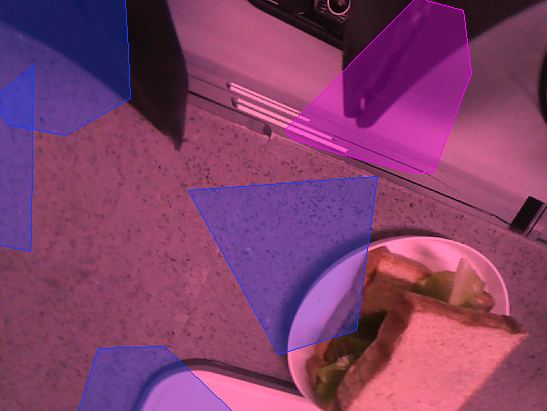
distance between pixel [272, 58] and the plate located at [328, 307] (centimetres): 87.0
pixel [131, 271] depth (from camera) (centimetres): 31.1
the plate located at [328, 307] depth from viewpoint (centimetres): 34.2
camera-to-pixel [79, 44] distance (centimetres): 7.1
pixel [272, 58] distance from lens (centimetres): 107.2
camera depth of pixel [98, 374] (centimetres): 34.3
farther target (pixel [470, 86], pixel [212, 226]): pixel [470, 86]
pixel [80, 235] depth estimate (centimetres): 29.5
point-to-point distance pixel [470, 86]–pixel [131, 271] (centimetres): 113.6
